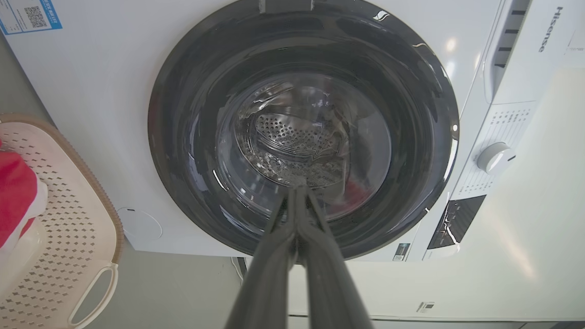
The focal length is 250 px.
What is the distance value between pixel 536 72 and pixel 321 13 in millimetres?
282

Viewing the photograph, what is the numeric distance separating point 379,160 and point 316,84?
0.168 metres

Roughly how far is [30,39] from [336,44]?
44.1cm

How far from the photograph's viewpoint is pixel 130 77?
364 millimetres

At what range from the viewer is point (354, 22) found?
27.5cm

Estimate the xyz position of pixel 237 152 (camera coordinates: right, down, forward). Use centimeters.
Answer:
(-9.7, -2.2, 44.5)

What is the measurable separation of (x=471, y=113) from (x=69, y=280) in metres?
0.667

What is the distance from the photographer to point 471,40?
28.2 centimetres

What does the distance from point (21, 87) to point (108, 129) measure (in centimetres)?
14.4

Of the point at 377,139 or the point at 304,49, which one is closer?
the point at 304,49

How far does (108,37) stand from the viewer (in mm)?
332

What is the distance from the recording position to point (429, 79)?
30.2 centimetres

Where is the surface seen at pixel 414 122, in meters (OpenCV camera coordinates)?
(0.173, -0.060, 0.346)

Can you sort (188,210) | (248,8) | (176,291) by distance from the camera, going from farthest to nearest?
(176,291), (188,210), (248,8)

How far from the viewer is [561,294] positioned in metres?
0.917

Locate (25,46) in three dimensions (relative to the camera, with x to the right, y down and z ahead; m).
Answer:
(-0.399, -0.176, 0.352)

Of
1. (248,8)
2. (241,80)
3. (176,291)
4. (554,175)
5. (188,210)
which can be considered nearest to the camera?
(248,8)

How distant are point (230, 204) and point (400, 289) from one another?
105.9 cm

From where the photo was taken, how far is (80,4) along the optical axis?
0.311 meters

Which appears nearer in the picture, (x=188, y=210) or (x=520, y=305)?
(x=188, y=210)

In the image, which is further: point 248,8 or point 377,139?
point 377,139

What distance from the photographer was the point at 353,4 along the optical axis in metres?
0.268

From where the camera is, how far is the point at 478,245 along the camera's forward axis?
2.602 feet
